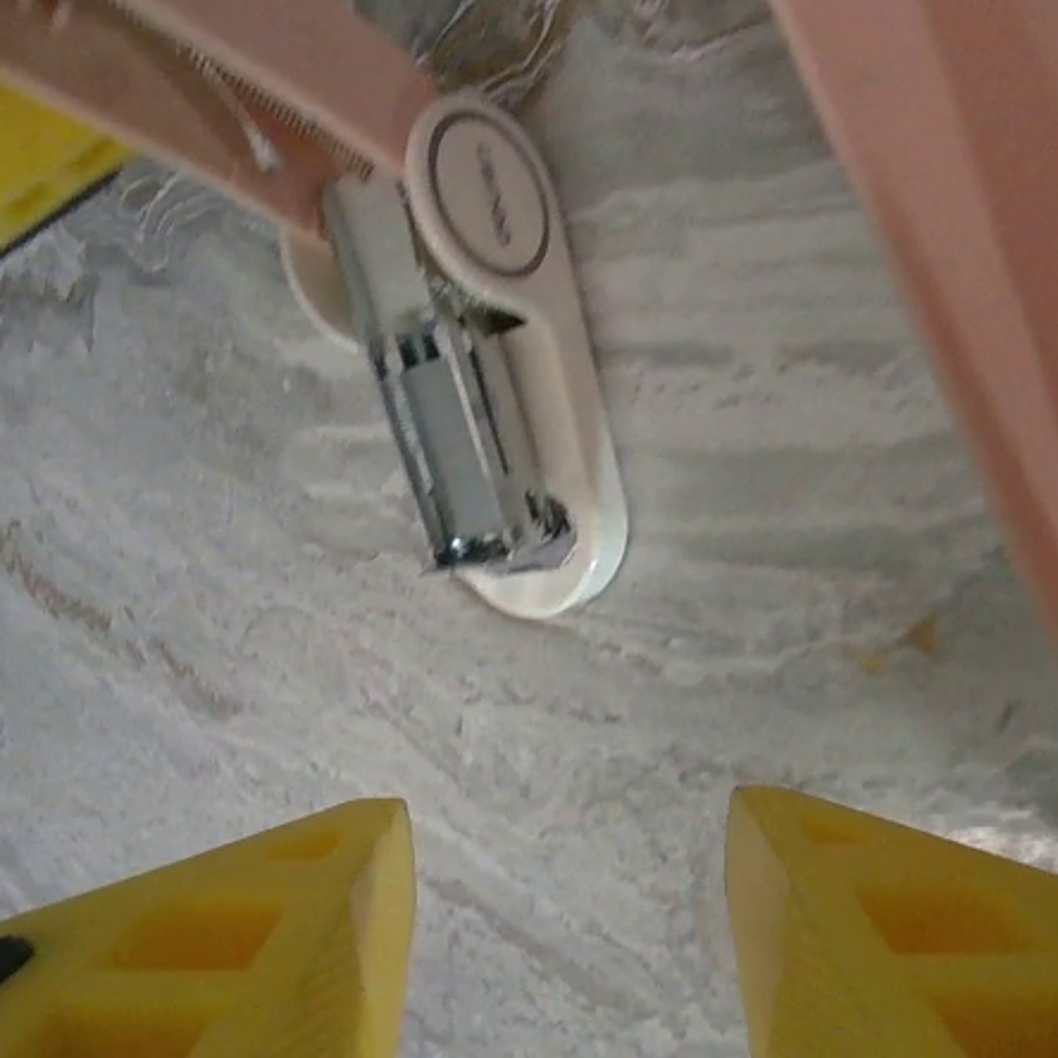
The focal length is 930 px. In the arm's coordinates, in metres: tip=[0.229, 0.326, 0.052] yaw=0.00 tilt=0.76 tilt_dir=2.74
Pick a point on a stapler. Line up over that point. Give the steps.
Stapler: pixel (487, 391)
Spot straight below the gripper: (748, 724)
Error right in the image: about -0.027 m
Error up in the image: about 0.043 m
Image right, in the arm's axes = (cos(yaw), sin(yaw)) = (cos(0.00), sin(0.00)) = (1.000, 0.000)
Image up, in the arm's axes = (-sin(yaw), cos(yaw)) = (0.000, 1.000)
Move = error right * image right + error up * image up = -0.027 * (1.000, 0.000) + 0.043 * (0.000, 1.000) = (-0.027, 0.043) m
New position = tip + move = (0.229, 0.326) + (-0.027, 0.043) = (0.202, 0.369) m
Length of the move = sqrt((-0.027)^2 + 0.043^2) = 0.051 m
Lined up already (within 0.02 m)? 0.051 >= 0.02, so no
